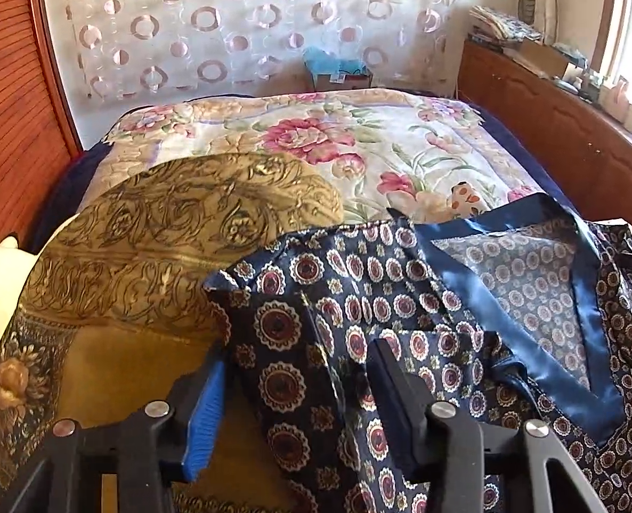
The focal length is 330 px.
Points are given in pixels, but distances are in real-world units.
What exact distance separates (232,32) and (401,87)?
40.76 inches

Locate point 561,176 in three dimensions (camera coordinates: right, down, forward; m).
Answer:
(1.194, -0.394, 1.227)

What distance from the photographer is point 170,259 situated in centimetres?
14.2

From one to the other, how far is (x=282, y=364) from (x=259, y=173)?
10.7cm

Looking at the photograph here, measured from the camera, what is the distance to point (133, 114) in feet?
3.15

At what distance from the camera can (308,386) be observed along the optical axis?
97 mm

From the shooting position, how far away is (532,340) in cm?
19.7

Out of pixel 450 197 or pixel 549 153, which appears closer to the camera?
pixel 450 197

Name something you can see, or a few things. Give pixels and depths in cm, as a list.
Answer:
- gold patterned cloth (148, 255): 14.2 cm
- blue satin V-neck (548, 335): 20.3 cm

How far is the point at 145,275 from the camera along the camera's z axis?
137 millimetres

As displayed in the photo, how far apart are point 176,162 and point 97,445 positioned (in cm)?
15.6

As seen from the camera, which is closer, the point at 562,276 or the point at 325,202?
the point at 325,202

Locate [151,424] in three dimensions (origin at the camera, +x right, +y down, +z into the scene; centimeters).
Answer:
(-4.0, 4.1, 6.5)

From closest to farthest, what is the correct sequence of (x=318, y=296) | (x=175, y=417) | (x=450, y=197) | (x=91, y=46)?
(x=175, y=417) → (x=318, y=296) → (x=450, y=197) → (x=91, y=46)

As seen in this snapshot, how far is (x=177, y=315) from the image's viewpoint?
0.428ft

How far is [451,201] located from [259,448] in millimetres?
719

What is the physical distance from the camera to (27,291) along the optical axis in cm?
13.0

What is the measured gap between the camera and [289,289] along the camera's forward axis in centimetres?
13.1
